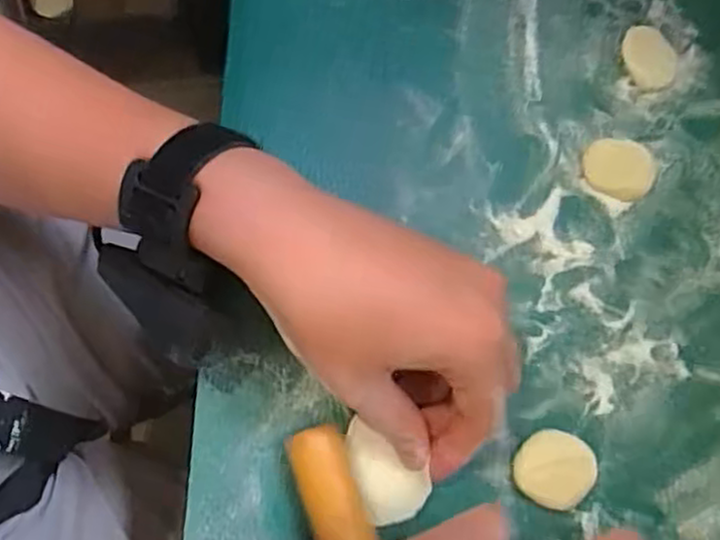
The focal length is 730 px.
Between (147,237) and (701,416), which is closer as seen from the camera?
(147,237)

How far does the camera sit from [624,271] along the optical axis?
40.0 centimetres

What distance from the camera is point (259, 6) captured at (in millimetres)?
406

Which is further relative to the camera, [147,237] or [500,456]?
[500,456]

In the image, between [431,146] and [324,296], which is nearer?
[324,296]

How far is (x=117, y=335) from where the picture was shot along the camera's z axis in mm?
472

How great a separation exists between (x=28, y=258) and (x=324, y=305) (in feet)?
0.853

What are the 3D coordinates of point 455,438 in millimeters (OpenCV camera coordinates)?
(39, 74, 334)

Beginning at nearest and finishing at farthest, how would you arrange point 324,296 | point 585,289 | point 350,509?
1. point 324,296
2. point 350,509
3. point 585,289

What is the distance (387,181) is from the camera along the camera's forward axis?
0.396 metres

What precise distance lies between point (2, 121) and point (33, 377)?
0.209 metres

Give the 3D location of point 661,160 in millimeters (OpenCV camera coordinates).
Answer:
(153, -58, 419)

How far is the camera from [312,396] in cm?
35.9

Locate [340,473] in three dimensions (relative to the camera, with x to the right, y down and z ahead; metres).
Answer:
(-0.011, 0.090, 0.329)

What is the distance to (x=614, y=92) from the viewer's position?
16.80 inches

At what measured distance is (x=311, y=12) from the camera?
413 millimetres

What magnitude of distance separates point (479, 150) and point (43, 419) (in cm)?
30.9

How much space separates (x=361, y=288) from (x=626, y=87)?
22.4cm

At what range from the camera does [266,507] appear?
34.3cm

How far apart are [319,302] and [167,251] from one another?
6.8cm

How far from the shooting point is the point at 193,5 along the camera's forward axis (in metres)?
1.185

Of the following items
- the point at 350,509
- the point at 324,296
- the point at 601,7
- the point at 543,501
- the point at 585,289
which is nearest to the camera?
the point at 324,296

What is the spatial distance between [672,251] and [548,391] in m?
0.099
